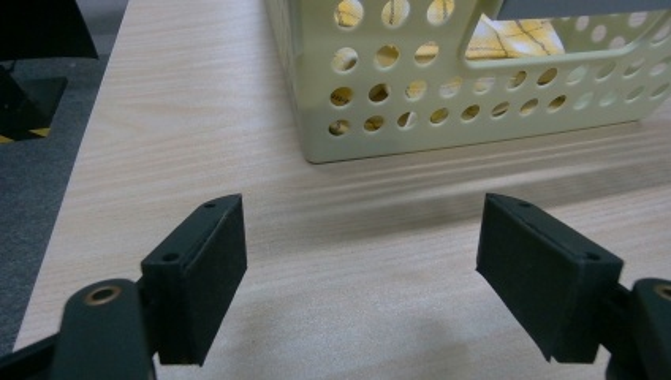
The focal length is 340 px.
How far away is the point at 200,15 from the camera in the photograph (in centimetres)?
25.4

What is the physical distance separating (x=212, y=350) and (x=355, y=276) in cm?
5.2

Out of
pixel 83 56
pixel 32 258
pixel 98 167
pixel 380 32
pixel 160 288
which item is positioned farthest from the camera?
pixel 83 56

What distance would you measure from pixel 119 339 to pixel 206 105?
0.504 feet

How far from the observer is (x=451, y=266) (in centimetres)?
12.8

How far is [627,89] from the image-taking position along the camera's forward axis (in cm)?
16.2

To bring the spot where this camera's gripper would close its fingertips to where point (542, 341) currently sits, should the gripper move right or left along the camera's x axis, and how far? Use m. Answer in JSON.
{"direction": "right", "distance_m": 0.035}

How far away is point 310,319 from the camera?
0.11 m

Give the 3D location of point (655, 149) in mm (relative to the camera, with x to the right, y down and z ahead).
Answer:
(165, -21, 176)

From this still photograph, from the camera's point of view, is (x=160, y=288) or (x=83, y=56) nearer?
(x=160, y=288)

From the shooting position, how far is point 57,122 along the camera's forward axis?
114.6 cm

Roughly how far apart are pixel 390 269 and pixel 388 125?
60 millimetres

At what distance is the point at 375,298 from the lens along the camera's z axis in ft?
0.39

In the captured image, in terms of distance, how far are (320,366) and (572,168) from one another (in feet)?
0.48

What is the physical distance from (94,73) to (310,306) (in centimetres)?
163.1

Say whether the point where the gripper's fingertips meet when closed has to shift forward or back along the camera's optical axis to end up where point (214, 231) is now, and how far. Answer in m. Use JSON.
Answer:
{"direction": "back", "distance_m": 0.036}

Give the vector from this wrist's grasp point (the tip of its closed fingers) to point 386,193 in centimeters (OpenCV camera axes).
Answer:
(1.3, -0.6, 3.6)

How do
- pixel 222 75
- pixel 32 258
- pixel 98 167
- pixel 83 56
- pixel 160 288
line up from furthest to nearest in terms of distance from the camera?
pixel 83 56 → pixel 32 258 → pixel 222 75 → pixel 98 167 → pixel 160 288

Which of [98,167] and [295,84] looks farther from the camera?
[98,167]

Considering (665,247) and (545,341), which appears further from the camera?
(665,247)

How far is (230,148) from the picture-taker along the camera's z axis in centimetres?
16.4

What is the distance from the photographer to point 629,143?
178 millimetres

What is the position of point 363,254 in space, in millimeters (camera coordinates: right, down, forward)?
(10, 24, 130)

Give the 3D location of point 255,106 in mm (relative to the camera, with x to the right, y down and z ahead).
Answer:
(-43, -45, 185)

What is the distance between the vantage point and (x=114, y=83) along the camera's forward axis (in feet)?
0.64

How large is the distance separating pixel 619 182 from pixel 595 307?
0.417 ft

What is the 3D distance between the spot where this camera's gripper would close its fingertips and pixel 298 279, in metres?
0.03
